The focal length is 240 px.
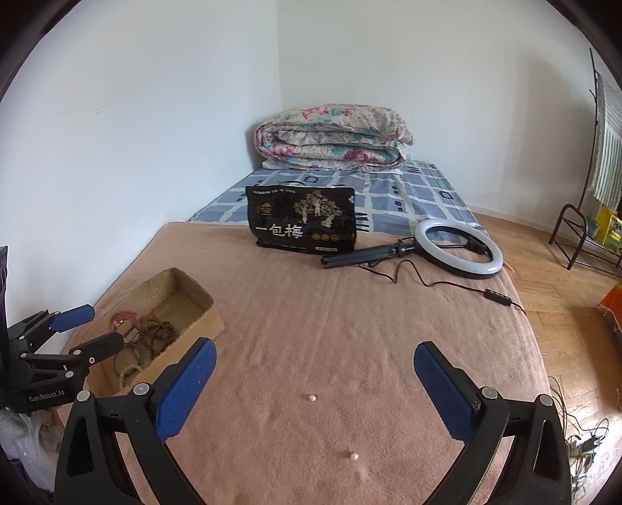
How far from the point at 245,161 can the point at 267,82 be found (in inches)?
22.06

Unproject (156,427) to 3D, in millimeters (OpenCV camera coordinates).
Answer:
(-50, 50, 51)

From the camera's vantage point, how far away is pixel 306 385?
0.297 metres

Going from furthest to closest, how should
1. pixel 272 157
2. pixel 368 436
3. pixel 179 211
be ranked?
pixel 272 157
pixel 179 211
pixel 368 436

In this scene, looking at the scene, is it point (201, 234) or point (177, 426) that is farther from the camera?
point (201, 234)

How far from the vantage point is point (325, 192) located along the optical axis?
0.442 metres

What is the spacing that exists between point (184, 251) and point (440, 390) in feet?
2.042

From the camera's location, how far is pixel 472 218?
70.5 centimetres

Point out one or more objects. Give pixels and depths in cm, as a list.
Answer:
- box (194, 307): 40.3 cm

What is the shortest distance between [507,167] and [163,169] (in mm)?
1960

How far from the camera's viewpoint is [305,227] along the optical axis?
49.2cm

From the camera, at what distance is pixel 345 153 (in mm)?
1014

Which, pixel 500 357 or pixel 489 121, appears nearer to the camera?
pixel 500 357

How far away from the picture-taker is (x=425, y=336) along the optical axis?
346 mm

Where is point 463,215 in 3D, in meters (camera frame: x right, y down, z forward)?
(0.543, -0.198, 0.726)

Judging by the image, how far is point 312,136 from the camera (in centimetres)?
99.4

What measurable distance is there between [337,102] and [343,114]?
0.500 m

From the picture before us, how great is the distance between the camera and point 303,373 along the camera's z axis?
1.024 ft
